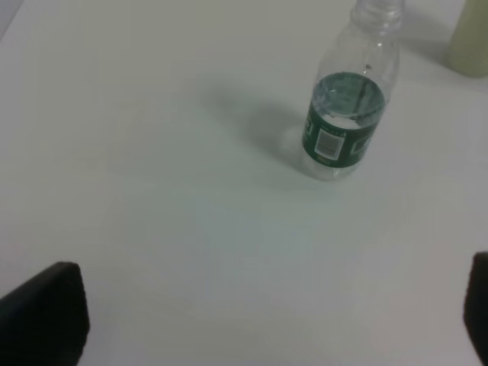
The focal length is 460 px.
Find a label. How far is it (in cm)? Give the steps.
Position in the image: (348, 101)
Opposite edges: (310, 106), (373, 133)
Size in pixels = sqrt((373 - 310)^2 + (133 - 106)^2) = 69 px
Real size: about 5.4 cm
Distance from the camera = focal length * real size / size in pixels = 460 * 5.4 / 69 = 36.0 cm
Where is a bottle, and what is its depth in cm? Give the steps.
Position in the image: (358, 72)
Opposite edges: (317, 77), (389, 96)
Size in pixels = sqrt((389 - 317)^2 + (96 - 77)^2) = 74 px
Real size: about 5.5 cm
Distance from the camera = focal length * real size / size in pixels = 460 * 5.5 / 74 = 34.2 cm
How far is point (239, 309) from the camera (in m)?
0.33
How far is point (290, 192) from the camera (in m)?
0.40
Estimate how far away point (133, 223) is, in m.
0.38
